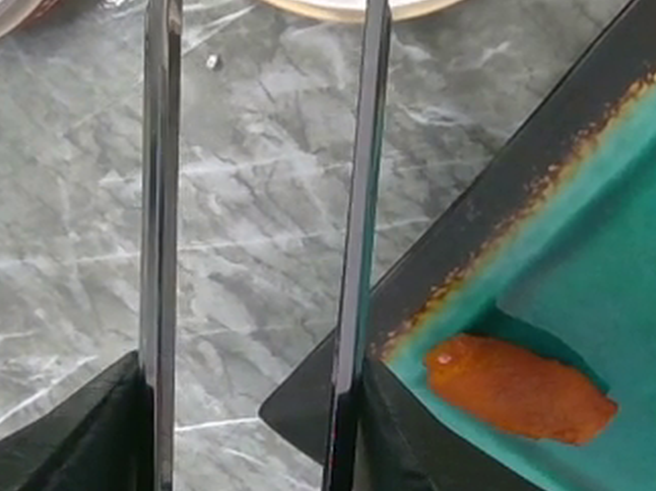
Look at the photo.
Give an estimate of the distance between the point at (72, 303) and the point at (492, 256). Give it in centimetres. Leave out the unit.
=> 15.7
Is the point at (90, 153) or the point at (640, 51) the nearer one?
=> point at (640, 51)
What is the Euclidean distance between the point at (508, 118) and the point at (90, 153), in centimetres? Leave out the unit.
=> 14.2
